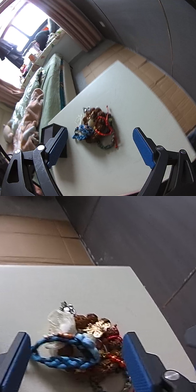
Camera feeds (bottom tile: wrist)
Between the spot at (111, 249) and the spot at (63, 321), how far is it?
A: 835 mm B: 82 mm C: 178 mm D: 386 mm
A: 835 mm
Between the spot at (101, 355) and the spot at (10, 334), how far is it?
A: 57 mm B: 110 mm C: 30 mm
B: 110 mm
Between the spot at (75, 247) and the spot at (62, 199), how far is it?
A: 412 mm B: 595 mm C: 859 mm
B: 595 mm
